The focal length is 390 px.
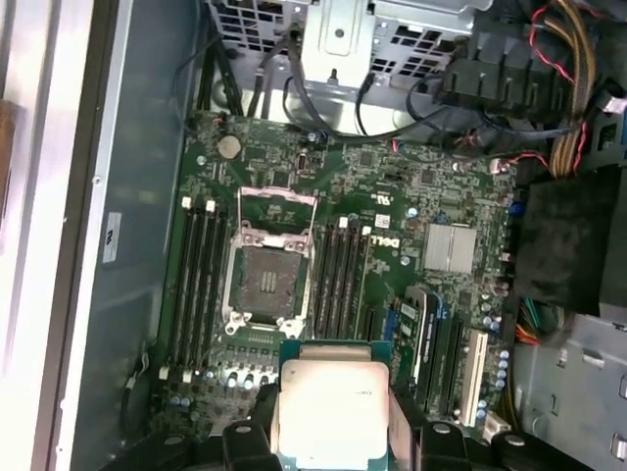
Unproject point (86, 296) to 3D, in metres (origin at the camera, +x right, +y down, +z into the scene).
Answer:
(-0.114, 0.028, 0.195)

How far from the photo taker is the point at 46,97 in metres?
0.356

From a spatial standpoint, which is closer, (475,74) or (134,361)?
(475,74)

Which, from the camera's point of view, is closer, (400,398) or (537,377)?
(400,398)

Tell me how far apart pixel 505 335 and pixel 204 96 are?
35.2cm

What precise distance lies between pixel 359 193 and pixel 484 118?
0.118 metres

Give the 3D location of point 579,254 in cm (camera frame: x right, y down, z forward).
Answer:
(18.6, 1.0, 26.7)

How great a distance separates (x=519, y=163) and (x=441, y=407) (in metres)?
0.237

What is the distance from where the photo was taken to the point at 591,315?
0.827 feet

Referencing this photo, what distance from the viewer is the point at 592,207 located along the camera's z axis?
0.262 metres

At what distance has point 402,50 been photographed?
0.314 m

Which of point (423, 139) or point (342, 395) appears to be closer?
point (342, 395)

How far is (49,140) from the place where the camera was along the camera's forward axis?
0.357 meters

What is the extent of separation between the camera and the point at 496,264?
362 mm

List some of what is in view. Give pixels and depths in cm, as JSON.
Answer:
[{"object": "socket", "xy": [265, 270], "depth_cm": 34.7}, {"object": "green board", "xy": [392, 196], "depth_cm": 35.5}]

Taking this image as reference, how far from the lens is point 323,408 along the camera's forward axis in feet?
0.493

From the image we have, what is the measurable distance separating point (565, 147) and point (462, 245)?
11.1cm

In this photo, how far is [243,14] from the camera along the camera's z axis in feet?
0.968
